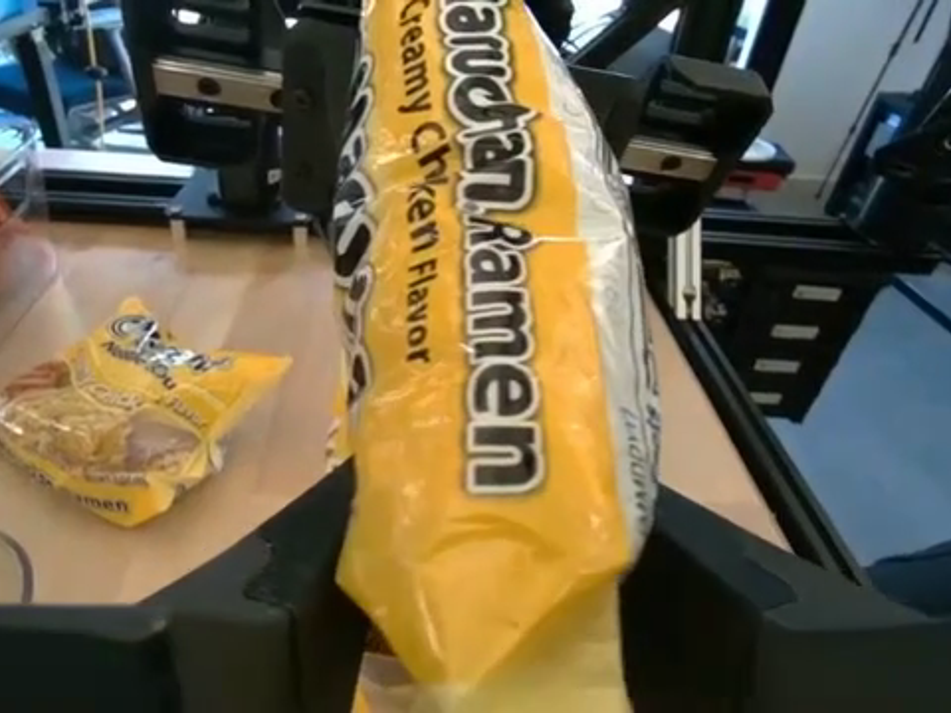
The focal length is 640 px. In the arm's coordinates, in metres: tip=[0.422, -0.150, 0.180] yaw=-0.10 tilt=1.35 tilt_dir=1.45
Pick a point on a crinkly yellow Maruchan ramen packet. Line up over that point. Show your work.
Crinkly yellow Maruchan ramen packet: at (502, 383)
Going straight down, the gripper lands at: (477, 474)
Gap right in the picture ≈ -0.003 m
Gap up in the picture ≈ -0.018 m (measured in the arm's xy plane; from this camera angle, the point appears above the landing spot)
Picture right, in the arm's axes = (cos(yaw), sin(yaw)) = (cos(-0.10), sin(-0.10)) = (0.995, -0.100)
Picture up, in the arm's axes = (-sin(yaw), cos(yaw)) = (0.100, 0.995)
Move = gap right × picture right + gap up × picture up = -0.003 × (0.995, -0.100) + (-0.018) × (0.100, 0.995) = (-0.005, -0.018) m
Goal = tip + move = (0.422, -0.150) + (-0.005, -0.018) = (0.417, -0.168) m
Distance to move = √((-0.005)² + (-0.018)²) = 0.019 m
Already lined up (within 0.02 m)? 0.019 < 0.02, so yes
